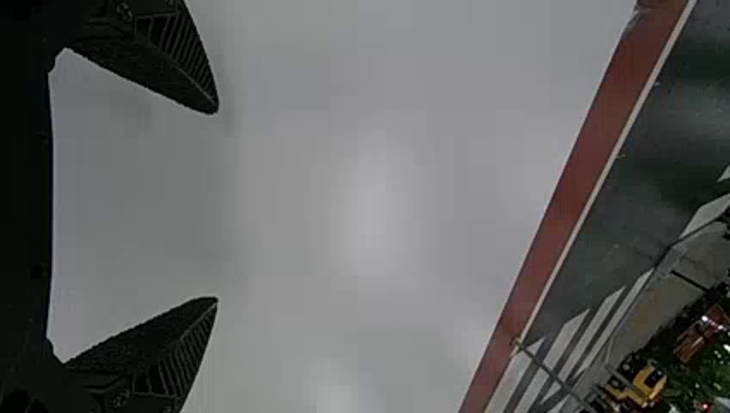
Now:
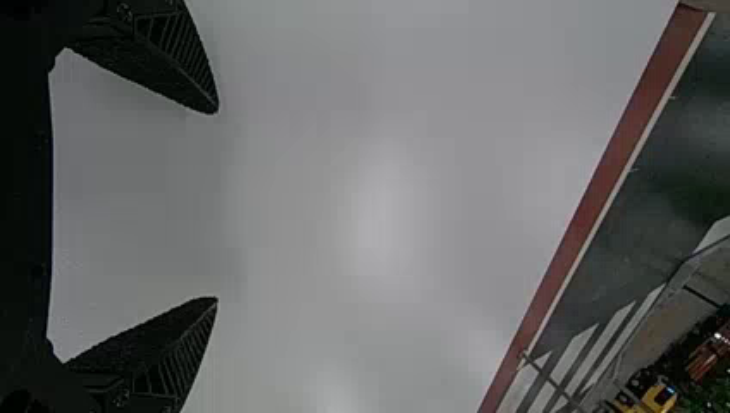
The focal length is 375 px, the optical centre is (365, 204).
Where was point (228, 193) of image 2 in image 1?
[192, 164]
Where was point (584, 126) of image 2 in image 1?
[557, 101]
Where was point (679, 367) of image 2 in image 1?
[667, 350]
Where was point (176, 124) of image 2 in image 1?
[133, 91]
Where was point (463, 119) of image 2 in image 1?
[432, 91]
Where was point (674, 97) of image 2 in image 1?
[658, 83]
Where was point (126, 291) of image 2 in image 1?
[92, 264]
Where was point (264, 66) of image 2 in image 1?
[221, 32]
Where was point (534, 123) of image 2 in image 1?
[505, 96]
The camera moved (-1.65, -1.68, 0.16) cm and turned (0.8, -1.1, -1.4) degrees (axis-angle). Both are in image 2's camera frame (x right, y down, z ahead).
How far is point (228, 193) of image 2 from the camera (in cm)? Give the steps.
Same point in image 1: (192, 164)
Lens distortion: small
With the camera's turn undone = (192, 164) rotated by (-0.8, 1.1, 1.4) degrees = (202, 166)
Disparity in y = 166 - 193 = -27 px
Pixels from centre = 166 - 204 = -38 px
Depth = (focal length × move down - pixels from centre × move ahead) / disparity = (375 × (-1.68) - (-38) × 0.16) / (-27) = (-630 - (-6.08)) / (-27) = -623.92 / (-27) = 23.1 cm
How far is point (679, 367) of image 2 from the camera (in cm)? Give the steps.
Same point in image 1: (667, 350)
Lens distortion: small
With the camera's turn undone = (667, 350) rotated by (-0.8, 1.1, 1.4) degrees = (677, 366)
Disparity in x = 677 - 679 = -2 px, too small to triangulate
Depth by eye ≈ 742.0 cm
